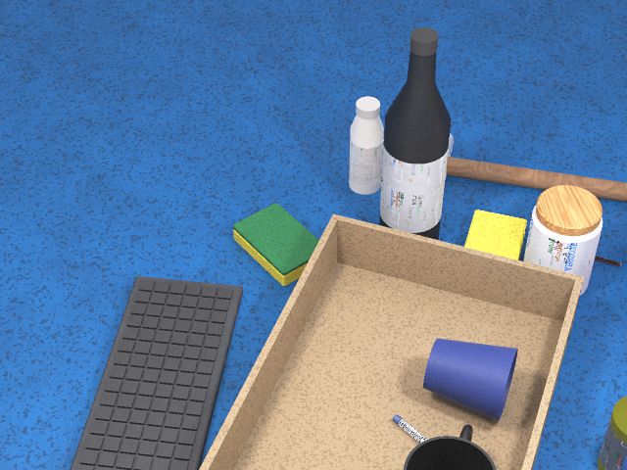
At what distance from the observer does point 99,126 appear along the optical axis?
1.592 m

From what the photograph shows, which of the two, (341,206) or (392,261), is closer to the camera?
(392,261)

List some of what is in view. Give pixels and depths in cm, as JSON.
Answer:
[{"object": "cup", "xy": [471, 374], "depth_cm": 118.4}, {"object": "mug", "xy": [450, 453], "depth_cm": 113.3}]

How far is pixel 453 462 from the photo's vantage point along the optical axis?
3.747 ft

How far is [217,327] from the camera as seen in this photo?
1301 mm

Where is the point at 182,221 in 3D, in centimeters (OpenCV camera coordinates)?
(-16.8, -1.7, 145.3)

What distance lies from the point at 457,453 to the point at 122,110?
754 millimetres

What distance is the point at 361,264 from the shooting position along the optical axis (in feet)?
4.536

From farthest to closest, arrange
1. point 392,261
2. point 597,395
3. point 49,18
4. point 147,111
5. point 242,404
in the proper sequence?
point 49,18
point 147,111
point 392,261
point 597,395
point 242,404

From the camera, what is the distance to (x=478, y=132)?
1.582 m

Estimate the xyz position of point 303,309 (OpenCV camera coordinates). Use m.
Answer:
(-0.012, 0.086, 1.294)

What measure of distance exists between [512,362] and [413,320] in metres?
0.140

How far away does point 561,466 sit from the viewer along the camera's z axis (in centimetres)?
118.5

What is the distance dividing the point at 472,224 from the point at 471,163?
5.29 inches

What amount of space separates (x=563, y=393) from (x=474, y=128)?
1.534 feet

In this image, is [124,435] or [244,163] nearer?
[124,435]

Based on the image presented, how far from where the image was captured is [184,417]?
47.78 inches

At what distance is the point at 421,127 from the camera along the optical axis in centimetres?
127.3
